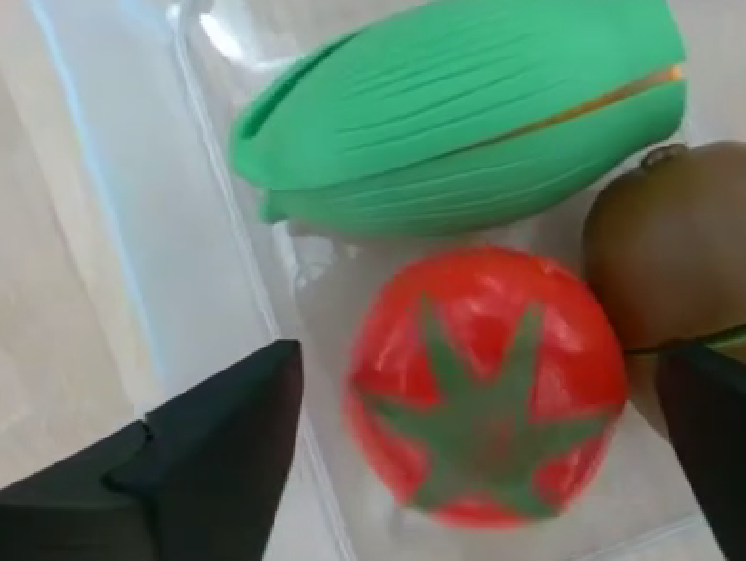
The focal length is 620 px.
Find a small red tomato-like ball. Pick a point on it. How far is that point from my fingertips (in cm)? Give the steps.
Where the fingertips would meet: at (487, 373), depth ≈ 11.0 cm
Small red tomato-like ball: at (486, 401), depth ≈ 10.7 cm
Forward = object depth − fingertip depth = 10.7 − 11.0 = -0.3 cm
Right of the fingertips ≈ 0.0 cm
Down from the fingertips ≈ 0.4 cm
Distance = √(forward² + right² + down²) = √((-0.3)² + 0.0² + 0.4²) = 0.5 cm
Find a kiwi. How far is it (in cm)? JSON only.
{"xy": [720, 257], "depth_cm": 10.9}
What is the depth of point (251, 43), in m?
0.154
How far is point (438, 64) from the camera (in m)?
0.106
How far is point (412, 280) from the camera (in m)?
0.114
